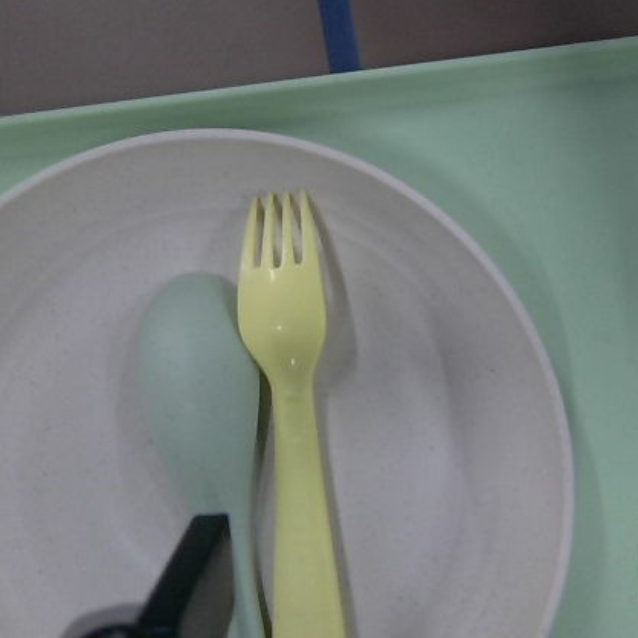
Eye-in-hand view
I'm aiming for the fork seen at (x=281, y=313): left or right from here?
The answer is left.
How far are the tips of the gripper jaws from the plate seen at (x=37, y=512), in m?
0.123 m.
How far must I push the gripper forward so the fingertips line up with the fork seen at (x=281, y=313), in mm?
About 42 mm along the axis.
